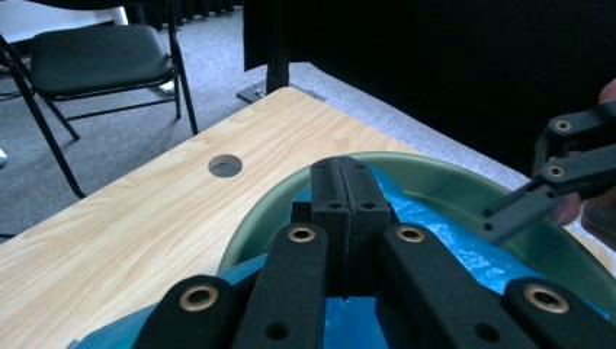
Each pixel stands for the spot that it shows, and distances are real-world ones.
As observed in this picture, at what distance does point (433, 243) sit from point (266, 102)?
1.841 ft

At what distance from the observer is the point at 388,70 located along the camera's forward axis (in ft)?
4.225

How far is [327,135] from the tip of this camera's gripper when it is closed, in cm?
44.3

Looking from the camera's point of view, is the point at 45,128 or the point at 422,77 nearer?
the point at 45,128

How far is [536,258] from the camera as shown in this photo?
8.07 inches

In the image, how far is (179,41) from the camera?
201.1cm

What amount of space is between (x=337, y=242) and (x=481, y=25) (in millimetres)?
1157

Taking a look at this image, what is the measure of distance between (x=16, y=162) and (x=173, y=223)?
48.76 inches

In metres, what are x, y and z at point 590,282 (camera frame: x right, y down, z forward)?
(0.162, 0.062, 0.180)

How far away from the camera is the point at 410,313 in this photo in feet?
0.211

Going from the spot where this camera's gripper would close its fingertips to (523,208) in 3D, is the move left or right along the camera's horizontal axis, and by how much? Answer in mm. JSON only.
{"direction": "right", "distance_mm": 80}

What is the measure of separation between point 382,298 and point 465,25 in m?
1.176

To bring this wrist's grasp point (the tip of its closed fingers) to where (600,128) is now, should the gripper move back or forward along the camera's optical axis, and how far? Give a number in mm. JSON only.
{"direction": "forward", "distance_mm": 25}

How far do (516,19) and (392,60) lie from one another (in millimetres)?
434

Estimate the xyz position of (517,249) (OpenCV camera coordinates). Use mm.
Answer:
(144, 51, 214)

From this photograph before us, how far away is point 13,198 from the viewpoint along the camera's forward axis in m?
1.080

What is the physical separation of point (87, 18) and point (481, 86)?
1.745 metres

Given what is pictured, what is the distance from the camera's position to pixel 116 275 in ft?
1.112

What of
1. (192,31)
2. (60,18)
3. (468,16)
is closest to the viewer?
(468,16)

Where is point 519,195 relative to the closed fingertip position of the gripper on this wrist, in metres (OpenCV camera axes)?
(0.081, 0.001, 0.021)

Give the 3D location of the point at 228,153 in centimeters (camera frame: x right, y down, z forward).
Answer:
(-12.3, -3.4, 49.1)

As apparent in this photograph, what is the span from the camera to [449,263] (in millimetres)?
63

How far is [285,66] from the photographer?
5.038ft

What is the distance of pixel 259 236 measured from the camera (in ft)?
0.567

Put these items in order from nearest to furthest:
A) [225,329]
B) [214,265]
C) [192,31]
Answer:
[225,329]
[214,265]
[192,31]

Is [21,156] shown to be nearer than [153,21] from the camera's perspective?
Yes

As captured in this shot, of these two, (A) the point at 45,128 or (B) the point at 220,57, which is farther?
(B) the point at 220,57
